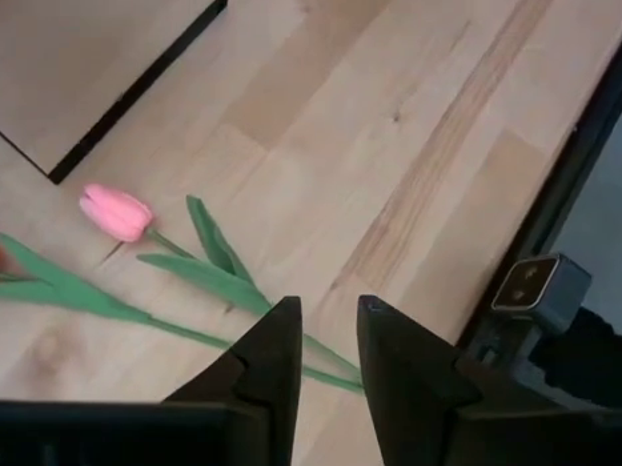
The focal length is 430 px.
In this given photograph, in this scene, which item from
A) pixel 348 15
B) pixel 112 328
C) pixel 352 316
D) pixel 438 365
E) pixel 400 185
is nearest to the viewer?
pixel 438 365

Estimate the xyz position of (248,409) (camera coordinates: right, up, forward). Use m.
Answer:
(-0.007, -0.019, 0.046)

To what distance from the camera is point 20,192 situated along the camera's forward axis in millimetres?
287

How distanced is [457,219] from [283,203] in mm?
142

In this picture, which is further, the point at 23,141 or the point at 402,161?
the point at 402,161

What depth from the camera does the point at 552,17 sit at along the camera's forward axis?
414 mm

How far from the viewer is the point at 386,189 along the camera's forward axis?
1.143ft

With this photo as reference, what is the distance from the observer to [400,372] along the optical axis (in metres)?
0.074

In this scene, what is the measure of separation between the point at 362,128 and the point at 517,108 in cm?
14.0

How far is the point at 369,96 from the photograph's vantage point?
36.7 centimetres

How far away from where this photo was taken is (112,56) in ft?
1.074

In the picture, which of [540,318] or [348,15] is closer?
[540,318]

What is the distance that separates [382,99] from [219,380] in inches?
13.51

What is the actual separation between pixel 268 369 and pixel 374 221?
0.919ft

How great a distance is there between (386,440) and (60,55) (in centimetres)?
36.2

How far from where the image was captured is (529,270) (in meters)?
0.307

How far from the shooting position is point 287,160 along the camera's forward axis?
336mm

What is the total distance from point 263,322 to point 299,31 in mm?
342

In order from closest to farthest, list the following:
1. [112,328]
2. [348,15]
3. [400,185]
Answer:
[112,328] → [400,185] → [348,15]

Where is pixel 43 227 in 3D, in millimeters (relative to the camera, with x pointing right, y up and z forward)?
(-187, 4, 284)

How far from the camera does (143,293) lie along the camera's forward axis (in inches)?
11.32

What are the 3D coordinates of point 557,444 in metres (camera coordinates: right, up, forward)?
(0.021, -0.018, 0.038)

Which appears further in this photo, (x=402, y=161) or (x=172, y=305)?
(x=402, y=161)
